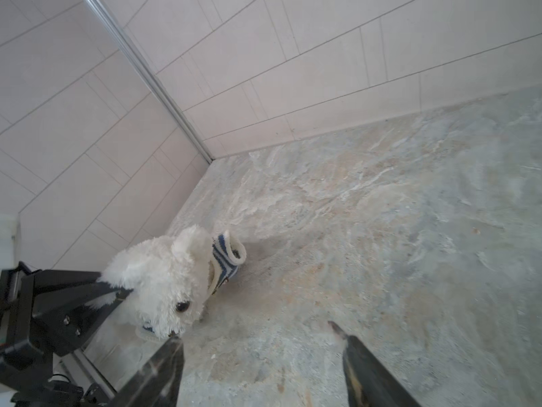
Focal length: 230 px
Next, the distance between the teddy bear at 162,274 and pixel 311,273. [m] 0.262 m.
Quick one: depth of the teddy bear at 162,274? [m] 0.213 m.
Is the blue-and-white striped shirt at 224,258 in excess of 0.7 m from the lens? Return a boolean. False
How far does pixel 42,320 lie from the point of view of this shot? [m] 0.167 m.
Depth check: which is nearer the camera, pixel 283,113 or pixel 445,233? Pixel 445,233.
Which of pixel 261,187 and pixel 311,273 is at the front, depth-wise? Pixel 311,273.
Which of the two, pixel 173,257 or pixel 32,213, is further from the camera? Pixel 32,213.
